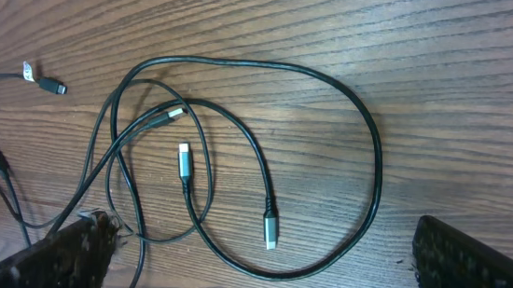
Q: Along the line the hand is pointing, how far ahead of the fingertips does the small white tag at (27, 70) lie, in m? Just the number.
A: 0.229
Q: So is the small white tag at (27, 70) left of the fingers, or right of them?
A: left
